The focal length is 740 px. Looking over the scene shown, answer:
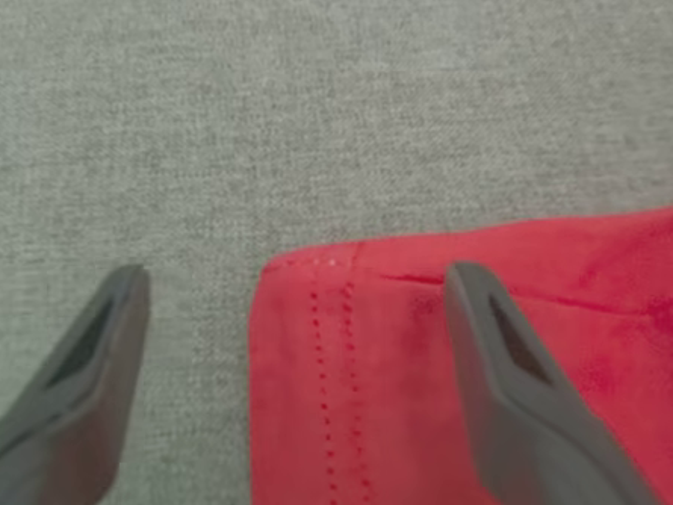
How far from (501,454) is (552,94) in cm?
9.5

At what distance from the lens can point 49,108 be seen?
0.480 feet

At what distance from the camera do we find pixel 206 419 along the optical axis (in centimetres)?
11.8

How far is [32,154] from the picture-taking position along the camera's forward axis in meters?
0.14

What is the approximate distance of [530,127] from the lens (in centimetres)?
15.2

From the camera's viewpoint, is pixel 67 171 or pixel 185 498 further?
pixel 67 171

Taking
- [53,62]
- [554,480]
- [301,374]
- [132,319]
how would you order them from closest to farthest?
[554,480] → [132,319] → [301,374] → [53,62]

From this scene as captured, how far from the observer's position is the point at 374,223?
0.452 ft

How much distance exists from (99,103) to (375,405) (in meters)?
0.08

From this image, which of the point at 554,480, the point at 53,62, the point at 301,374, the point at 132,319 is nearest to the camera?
the point at 554,480

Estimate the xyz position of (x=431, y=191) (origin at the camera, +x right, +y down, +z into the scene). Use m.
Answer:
(0.018, -0.012, 0.142)

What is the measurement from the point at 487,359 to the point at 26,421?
2.12 inches

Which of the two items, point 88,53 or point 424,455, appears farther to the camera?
point 88,53

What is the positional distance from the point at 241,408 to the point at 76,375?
39 millimetres

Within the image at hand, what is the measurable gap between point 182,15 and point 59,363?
101 millimetres

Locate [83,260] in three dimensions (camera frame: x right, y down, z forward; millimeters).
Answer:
(-45, 2, 129)

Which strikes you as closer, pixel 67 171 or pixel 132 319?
pixel 132 319

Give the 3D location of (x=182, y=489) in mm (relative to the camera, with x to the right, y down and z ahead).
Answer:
(-24, 37, 112)

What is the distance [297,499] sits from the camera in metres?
0.11

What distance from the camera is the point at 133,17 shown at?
6.34 inches

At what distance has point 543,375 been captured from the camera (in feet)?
0.29

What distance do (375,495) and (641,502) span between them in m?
0.05

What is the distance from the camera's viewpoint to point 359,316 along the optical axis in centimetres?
12.5
